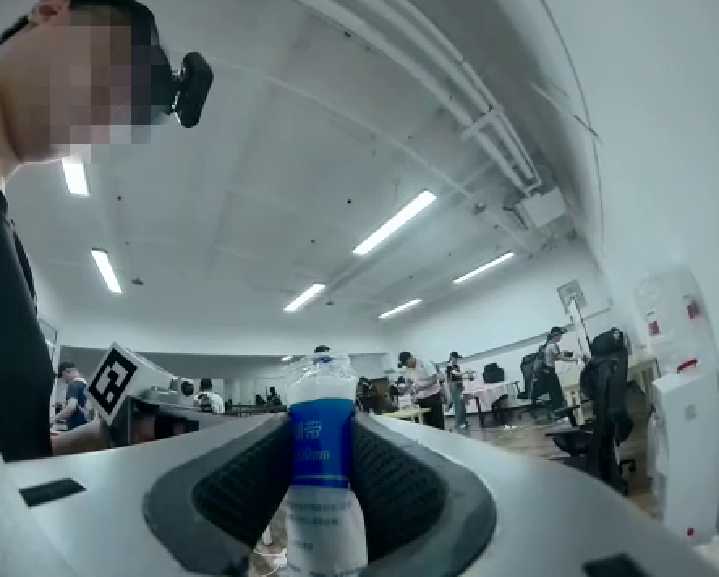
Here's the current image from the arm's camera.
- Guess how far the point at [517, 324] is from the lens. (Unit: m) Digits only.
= 5.01
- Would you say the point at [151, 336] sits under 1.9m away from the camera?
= no
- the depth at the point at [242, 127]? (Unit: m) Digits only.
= 2.14
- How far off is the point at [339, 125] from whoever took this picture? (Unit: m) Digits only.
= 2.39
